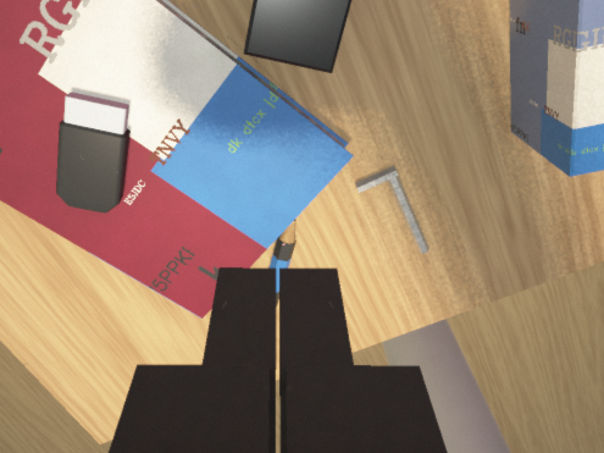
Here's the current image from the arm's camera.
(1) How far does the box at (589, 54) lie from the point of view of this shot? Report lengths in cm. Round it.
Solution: 17 centimetres
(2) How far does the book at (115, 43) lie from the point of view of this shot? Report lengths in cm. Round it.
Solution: 19 centimetres
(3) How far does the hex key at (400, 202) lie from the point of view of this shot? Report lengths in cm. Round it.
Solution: 25 centimetres
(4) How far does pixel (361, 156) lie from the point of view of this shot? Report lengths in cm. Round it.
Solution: 24 centimetres
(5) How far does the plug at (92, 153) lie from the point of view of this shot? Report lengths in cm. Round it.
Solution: 20 centimetres
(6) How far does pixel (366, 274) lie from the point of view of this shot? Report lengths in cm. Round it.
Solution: 28 centimetres
